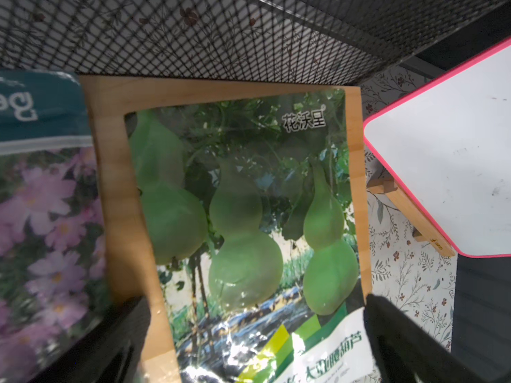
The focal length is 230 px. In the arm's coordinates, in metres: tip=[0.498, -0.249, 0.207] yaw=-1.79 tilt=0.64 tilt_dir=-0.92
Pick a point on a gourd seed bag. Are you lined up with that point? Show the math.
Gourd seed bag: at (245, 203)
Where the gripper would land, going straight down: (234, 285)
Error right in the image ≈ 0.006 m
Error up in the image ≈ 0.038 m
Image right, in the arm's axes = (cos(yaw), sin(yaw)) = (cos(-1.79), sin(-1.79)) = (-0.217, -0.976)
Image up, in the arm's axes = (-sin(yaw), cos(yaw)) = (0.976, -0.217)
Move = error right * image right + error up * image up = 0.006 * (-0.217, -0.976) + 0.038 * (0.976, -0.217) = (0.036, -0.014) m
New position = tip + move = (0.498, -0.249) + (0.036, -0.014) = (0.534, -0.263) m
Distance to move = sqrt(0.036^2 + (-0.014)^2) = 0.039 m
Lined up (within 0.02 m)? 0.039 >= 0.02, so no
